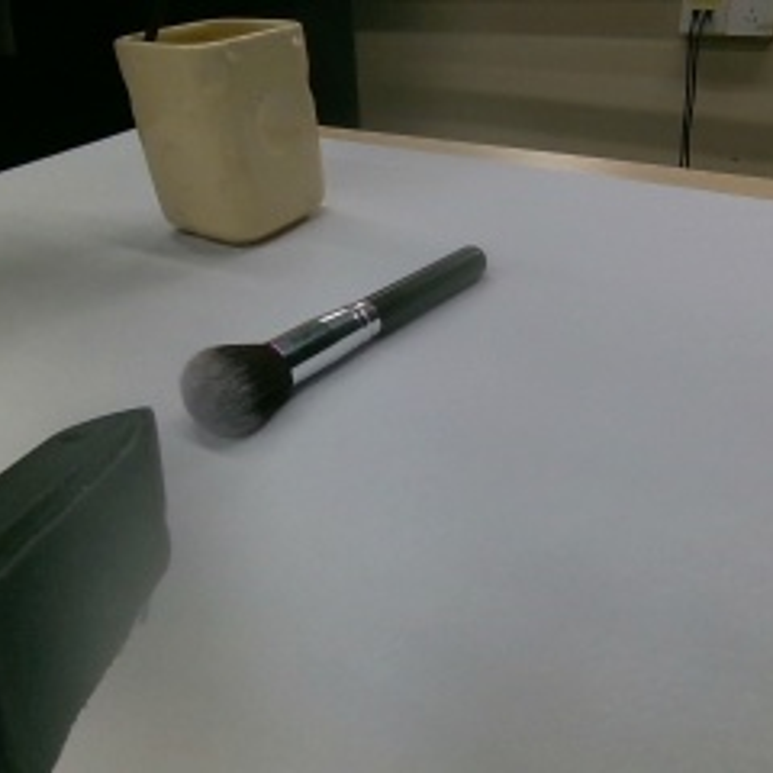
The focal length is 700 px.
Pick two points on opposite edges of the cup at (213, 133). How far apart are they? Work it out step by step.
True size ≈ 9.7 cm
Opposite edges: (143, 146), (314, 115)
Apparent size = √((314 - 143)² + (146 - 115)²) = 174 px
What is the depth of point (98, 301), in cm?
35.9
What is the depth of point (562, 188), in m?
0.452
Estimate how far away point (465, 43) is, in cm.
154.7
